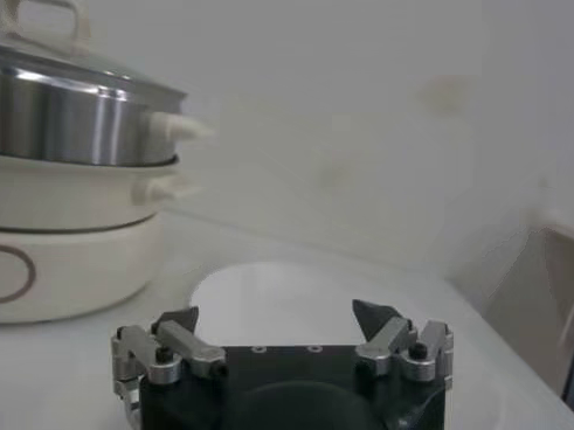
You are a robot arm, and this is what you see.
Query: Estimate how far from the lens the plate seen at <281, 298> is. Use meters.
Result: Around 0.486 m.
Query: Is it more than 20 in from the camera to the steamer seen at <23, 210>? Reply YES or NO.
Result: NO
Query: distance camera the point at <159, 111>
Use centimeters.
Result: The point at <159, 111> sits about 35.4 cm away.
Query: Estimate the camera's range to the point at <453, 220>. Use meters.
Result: The depth is 0.730 m.
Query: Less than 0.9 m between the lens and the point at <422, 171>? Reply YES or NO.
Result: YES
